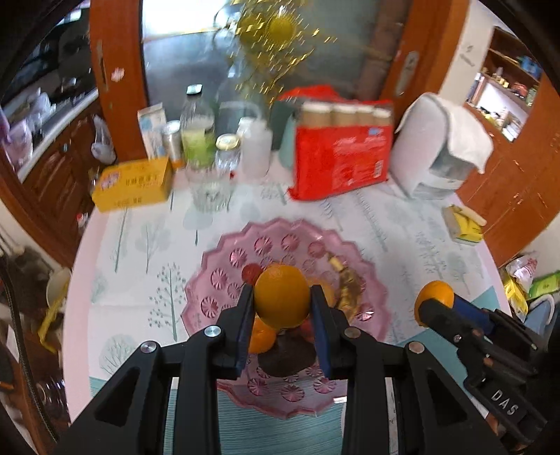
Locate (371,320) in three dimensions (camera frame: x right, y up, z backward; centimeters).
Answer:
(13.3, -11.9, -27.1)

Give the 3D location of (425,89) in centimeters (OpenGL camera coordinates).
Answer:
(41.3, 41.6, -39.1)

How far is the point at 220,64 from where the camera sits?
35.7cm

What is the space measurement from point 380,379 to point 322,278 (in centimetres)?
28.7

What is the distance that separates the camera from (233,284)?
11.97 inches

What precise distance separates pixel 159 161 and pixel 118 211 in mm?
144

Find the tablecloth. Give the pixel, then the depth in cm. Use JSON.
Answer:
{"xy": [140, 252], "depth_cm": 33.4}

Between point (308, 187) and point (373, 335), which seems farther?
point (308, 187)

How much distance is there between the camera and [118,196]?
354mm

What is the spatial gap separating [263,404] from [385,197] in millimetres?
520

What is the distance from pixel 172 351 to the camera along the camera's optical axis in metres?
0.070

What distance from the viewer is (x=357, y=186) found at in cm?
46.6

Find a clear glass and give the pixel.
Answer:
[210,191]

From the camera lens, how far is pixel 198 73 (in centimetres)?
35.9

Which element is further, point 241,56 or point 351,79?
point 351,79

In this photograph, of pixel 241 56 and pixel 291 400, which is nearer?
pixel 291 400

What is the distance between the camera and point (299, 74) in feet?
1.310

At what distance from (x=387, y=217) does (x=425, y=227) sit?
128 millimetres

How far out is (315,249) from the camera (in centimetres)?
33.8
